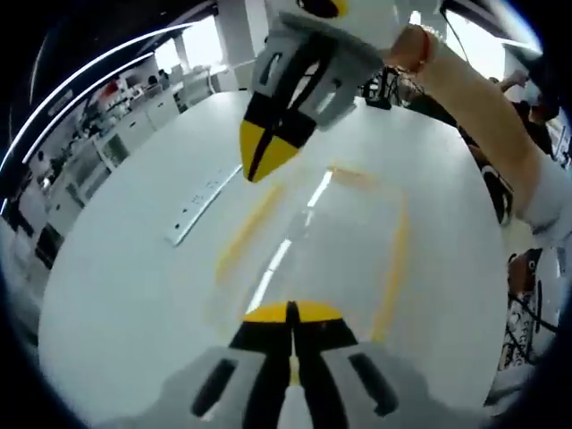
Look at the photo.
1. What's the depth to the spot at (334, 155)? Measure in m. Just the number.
0.353
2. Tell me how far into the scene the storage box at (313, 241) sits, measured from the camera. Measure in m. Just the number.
0.241
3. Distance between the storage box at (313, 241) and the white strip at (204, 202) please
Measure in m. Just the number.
0.200
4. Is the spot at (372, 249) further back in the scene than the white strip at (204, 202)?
No.
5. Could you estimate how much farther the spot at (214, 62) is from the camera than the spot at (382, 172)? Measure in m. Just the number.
2.857
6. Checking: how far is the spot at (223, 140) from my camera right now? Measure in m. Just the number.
0.440
